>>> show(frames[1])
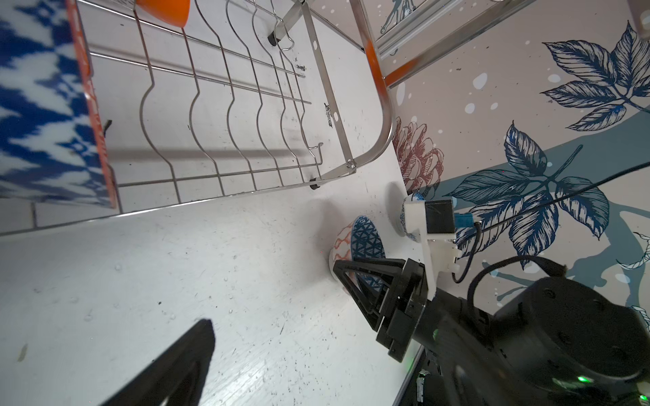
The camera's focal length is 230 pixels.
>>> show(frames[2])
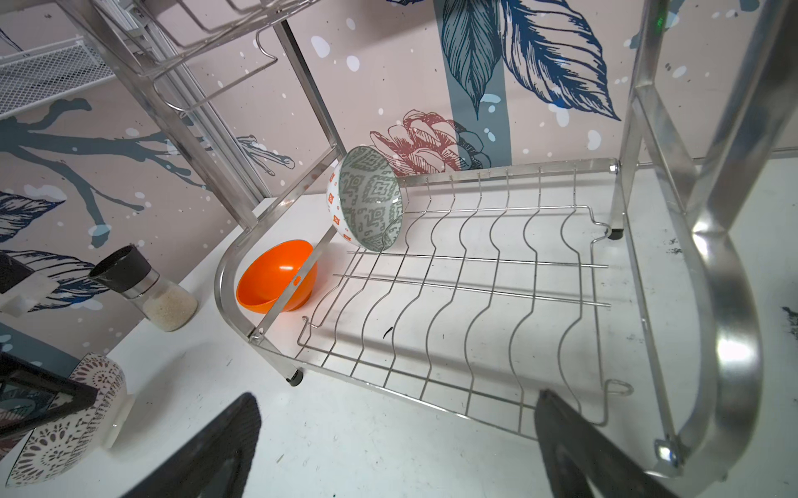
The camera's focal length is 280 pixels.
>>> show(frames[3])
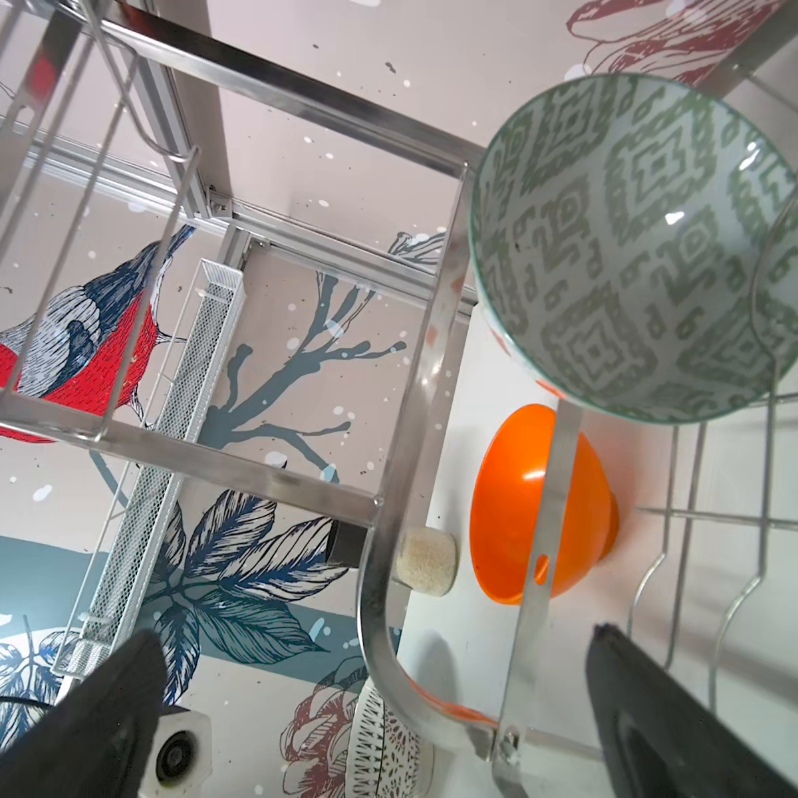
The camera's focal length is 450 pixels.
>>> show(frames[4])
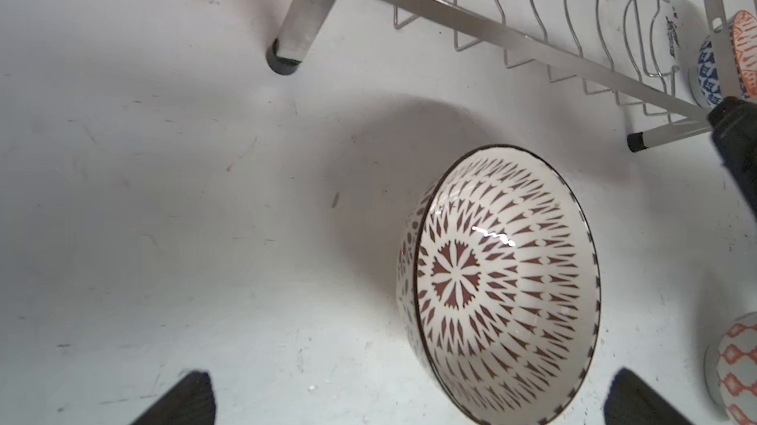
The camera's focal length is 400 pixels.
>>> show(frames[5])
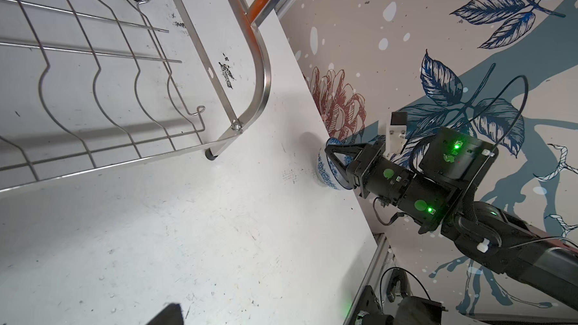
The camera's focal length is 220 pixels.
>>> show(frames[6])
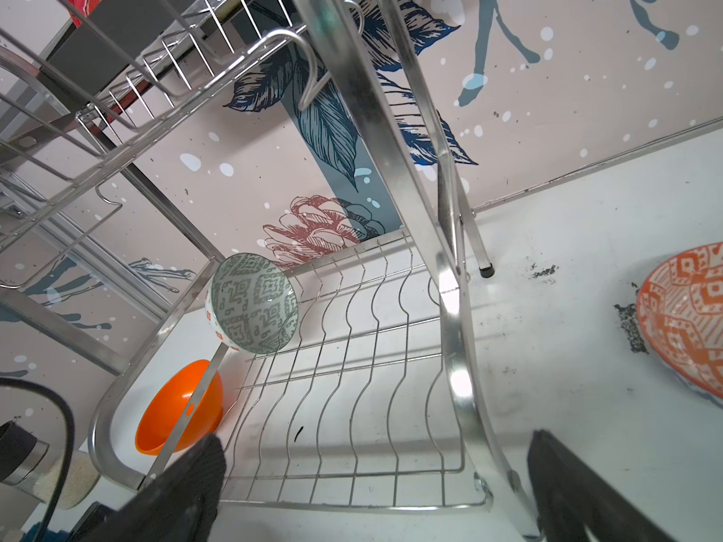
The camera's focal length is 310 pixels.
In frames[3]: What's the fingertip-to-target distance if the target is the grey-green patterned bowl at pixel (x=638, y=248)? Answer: About 7.2 in from the grey-green patterned bowl at pixel (x=638, y=248).
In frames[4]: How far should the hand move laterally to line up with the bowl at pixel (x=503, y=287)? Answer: Something like 2.2 in right.
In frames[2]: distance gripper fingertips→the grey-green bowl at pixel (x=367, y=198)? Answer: About 12.3 in.
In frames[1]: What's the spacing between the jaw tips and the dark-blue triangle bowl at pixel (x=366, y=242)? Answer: 8.7 in, roughly.
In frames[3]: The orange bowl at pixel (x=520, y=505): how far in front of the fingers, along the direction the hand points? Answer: Around 7.2 in to go.
